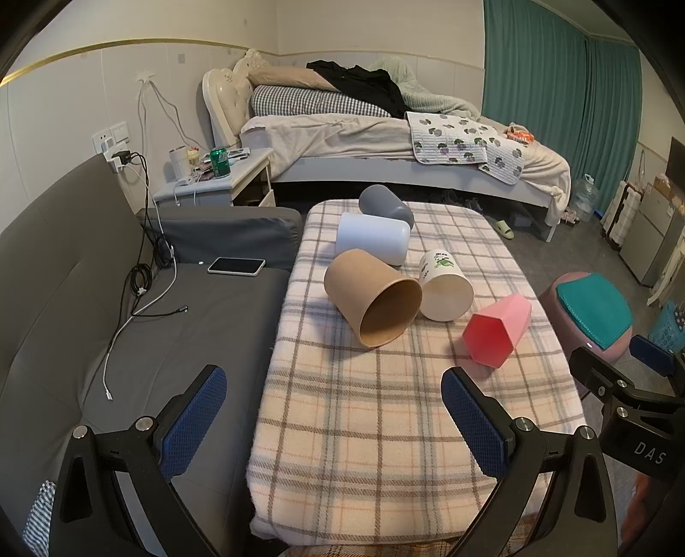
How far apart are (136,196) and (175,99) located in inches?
20.02

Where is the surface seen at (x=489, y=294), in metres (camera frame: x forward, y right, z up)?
(0.345, 0.234, -0.002)

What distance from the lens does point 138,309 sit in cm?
60.7

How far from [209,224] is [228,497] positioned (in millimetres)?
669

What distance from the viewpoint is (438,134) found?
3.498 ft

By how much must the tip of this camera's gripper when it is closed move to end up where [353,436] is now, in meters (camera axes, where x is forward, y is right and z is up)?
(0.091, 0.020, -0.100)

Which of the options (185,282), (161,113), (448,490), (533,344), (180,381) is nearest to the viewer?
(448,490)

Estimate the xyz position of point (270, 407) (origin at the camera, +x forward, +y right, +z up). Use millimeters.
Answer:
(244, -62, -115)

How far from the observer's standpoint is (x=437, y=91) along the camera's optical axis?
6.192ft

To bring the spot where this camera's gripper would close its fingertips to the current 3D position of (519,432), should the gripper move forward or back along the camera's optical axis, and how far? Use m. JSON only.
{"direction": "back", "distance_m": 0.072}

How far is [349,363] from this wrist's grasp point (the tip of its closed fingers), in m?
0.157

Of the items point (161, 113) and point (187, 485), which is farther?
point (161, 113)

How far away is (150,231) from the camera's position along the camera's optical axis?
678 millimetres

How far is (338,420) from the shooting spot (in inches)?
9.21

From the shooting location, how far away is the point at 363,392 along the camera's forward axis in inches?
10.03

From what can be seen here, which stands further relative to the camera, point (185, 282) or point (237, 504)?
point (185, 282)

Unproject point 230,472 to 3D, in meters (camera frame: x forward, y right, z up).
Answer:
(0.354, -0.176, -0.310)

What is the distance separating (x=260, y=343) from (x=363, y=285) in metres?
0.362

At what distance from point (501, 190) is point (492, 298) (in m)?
1.239

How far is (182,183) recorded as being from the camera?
85.5 cm

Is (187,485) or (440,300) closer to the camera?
(440,300)

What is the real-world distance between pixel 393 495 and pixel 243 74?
1895mm

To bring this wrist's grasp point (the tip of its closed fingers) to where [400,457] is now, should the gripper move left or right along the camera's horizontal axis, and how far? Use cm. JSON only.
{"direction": "right", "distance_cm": 6.3}

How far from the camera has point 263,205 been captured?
119.7 cm

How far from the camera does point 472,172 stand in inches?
44.99

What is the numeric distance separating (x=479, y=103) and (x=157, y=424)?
10.355 feet

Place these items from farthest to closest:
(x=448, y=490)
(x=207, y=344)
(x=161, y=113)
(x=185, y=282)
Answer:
(x=161, y=113)
(x=185, y=282)
(x=207, y=344)
(x=448, y=490)
